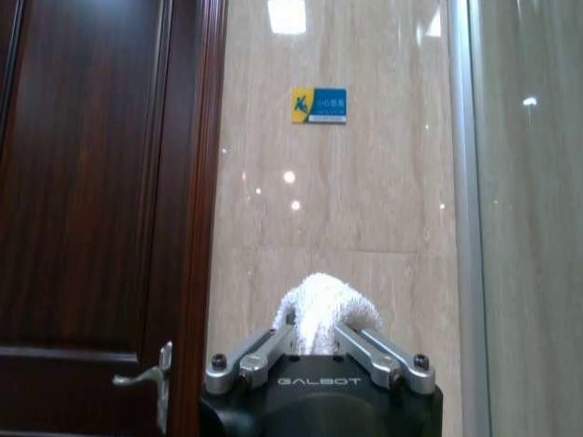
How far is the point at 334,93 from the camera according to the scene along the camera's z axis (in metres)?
0.662

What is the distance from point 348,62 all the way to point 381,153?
0.175 m

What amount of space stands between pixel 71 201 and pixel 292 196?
581mm

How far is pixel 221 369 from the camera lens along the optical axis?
12.1cm

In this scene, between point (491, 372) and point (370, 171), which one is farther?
point (370, 171)

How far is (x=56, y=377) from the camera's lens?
2.309ft

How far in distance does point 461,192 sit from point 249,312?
1.518 ft

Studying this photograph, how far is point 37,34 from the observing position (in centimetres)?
84.2

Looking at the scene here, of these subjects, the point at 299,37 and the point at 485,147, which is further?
the point at 299,37

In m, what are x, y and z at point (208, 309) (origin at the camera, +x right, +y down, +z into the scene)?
(-0.167, 0.138, 0.603)

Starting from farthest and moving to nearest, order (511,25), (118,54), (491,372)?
(118,54)
(511,25)
(491,372)

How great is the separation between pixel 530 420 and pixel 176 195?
0.792 meters

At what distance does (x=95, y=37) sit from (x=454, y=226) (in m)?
0.980

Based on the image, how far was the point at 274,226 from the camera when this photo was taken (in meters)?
0.624

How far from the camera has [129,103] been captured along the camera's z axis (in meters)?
0.797

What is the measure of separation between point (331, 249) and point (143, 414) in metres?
0.513

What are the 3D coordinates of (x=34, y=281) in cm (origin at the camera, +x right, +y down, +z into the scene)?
(-63.6, 11.8, 74.2)

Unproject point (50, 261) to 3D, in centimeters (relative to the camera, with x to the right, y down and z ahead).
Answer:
(-60.1, 8.1, 74.8)

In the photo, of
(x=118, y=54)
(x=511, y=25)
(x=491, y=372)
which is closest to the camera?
(x=491, y=372)

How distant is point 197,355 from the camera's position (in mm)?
581

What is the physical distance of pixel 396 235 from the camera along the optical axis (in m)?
0.603

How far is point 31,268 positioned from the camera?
0.748 metres

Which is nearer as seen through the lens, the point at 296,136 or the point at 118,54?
the point at 296,136
